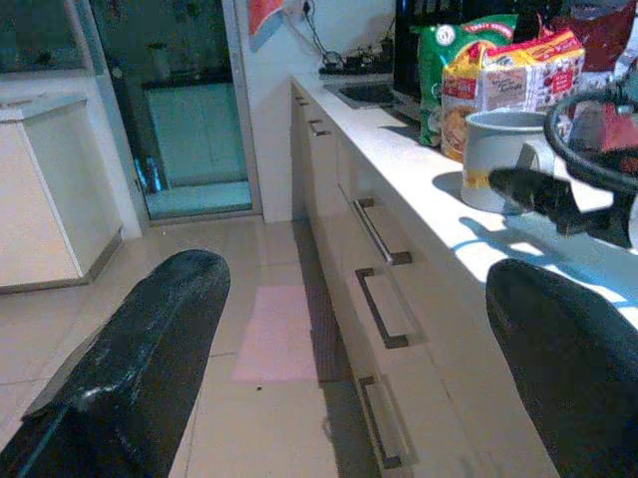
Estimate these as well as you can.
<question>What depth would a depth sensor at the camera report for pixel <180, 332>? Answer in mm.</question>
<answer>72 mm</answer>
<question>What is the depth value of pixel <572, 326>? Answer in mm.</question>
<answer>69 mm</answer>
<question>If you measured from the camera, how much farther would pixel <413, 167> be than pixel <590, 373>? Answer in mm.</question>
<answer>443 mm</answer>
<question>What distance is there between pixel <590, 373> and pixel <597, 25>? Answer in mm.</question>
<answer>566 mm</answer>
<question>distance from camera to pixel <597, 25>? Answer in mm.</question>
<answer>476 mm</answer>
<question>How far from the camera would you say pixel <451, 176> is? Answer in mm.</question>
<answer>468 mm</answer>
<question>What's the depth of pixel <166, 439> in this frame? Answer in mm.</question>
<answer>70 mm</answer>
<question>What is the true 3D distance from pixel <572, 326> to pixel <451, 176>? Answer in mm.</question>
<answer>422 mm</answer>
